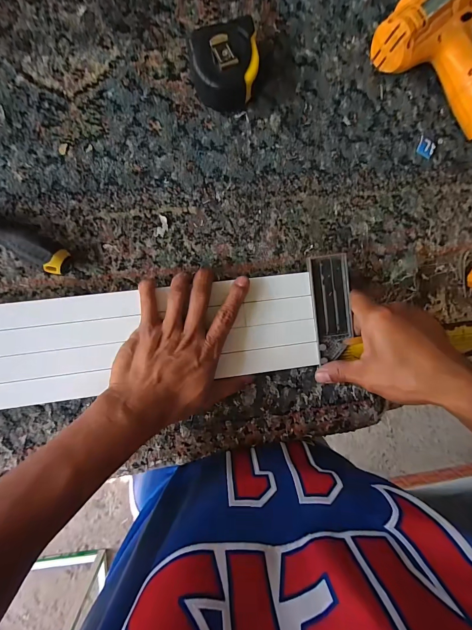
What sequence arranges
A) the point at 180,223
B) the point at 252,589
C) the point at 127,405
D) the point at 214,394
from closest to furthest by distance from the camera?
1. the point at 252,589
2. the point at 127,405
3. the point at 214,394
4. the point at 180,223

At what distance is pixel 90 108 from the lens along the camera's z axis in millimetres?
321

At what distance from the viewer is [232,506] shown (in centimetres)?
25.4

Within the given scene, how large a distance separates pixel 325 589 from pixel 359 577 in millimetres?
23

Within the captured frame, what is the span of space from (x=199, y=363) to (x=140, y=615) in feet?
0.552

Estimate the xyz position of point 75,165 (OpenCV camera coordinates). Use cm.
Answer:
(-16.9, -15.7, 32.1)

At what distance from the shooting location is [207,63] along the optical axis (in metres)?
0.294

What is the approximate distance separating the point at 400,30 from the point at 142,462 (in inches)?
20.65

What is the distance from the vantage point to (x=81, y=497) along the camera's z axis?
0.232 metres

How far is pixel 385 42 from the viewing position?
0.324 meters

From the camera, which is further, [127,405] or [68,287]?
[68,287]

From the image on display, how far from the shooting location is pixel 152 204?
13.01 inches

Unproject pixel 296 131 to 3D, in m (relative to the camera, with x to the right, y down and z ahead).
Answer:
(0.069, -0.209, 0.347)

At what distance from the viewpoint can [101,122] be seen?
0.323 m

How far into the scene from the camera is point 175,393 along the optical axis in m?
0.274

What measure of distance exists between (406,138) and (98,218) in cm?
36.8

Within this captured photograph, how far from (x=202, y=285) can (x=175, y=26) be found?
0.939 ft

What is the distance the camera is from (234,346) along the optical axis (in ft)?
1.022

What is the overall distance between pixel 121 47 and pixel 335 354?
39.8 centimetres

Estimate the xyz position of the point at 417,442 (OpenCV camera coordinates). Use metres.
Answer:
(0.779, 0.546, 1.305)

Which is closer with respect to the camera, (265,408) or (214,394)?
(214,394)

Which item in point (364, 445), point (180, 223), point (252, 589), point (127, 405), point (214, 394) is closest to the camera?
point (252, 589)

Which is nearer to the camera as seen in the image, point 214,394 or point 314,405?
point 214,394
